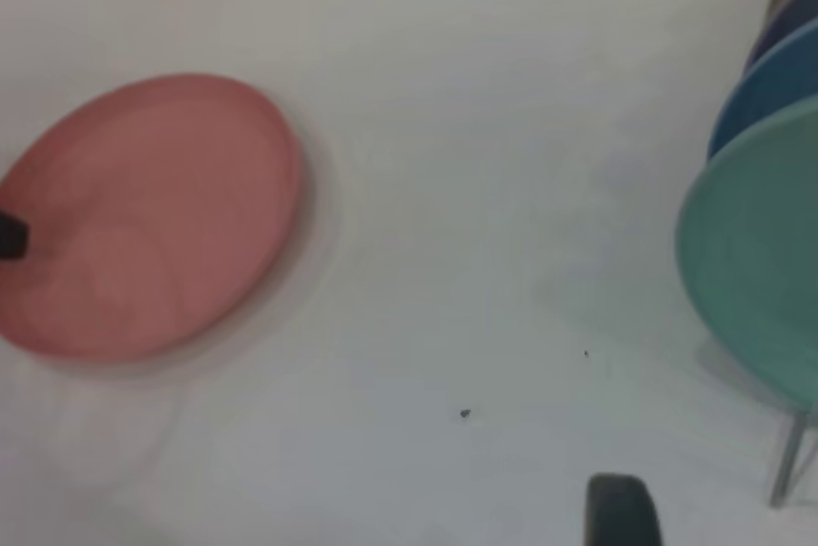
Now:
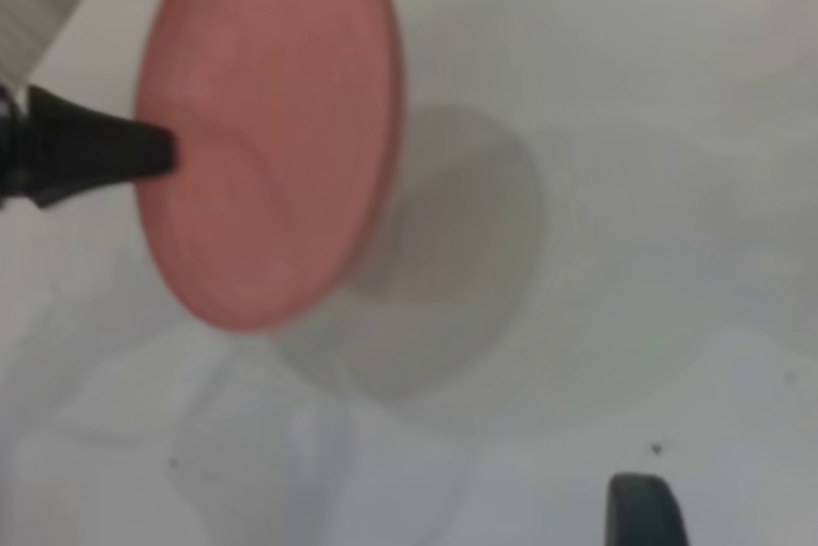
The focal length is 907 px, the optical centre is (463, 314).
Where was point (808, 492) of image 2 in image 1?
[593, 451]
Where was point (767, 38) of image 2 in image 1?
[582, 62]
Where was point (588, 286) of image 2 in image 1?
[411, 265]
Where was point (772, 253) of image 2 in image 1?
[575, 247]
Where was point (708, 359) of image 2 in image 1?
[515, 335]
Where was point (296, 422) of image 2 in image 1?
[102, 382]
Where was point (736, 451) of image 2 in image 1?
[535, 415]
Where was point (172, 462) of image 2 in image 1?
out of view
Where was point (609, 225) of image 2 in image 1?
[433, 212]
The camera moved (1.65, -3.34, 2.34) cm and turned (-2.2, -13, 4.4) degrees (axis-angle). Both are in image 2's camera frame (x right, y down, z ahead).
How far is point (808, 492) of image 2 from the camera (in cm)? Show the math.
Same point in image 1: (593, 451)
Lens distortion: small
Without the rotation = (593, 451) rotated by (2.2, 13, -4.4) degrees = (822, 404)
Parallax in y = 404 - 492 = -88 px
Pixels from centre = 404 - 314 = 90 px
Depth = (focal length * move down - pixels from centre * move ahead) / parallax = (907 * (-3.34) - 90 * 2.34) / (-88) = (-3029.38 - 210.6) / (-88) = -3239.98 / (-88) = 36.8 cm
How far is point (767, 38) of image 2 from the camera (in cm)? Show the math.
Same point in image 1: (582, 62)
Lens distortion: small
Without the rotation = (582, 62) rotated by (2.2, 13, -4.4) degrees = (781, -9)
Parallax in y = -9 - 38 = -47 px
Pixels from centre = -9 - 314 = -323 px
Depth = (focal length * move down - pixels from centre * move ahead) / parallax = (907 * (-3.34) - (-323) * 2.34) / (-47) = (-3029.38 - (-755.82)) / (-47) = -2273.56 / (-47) = 48.4 cm
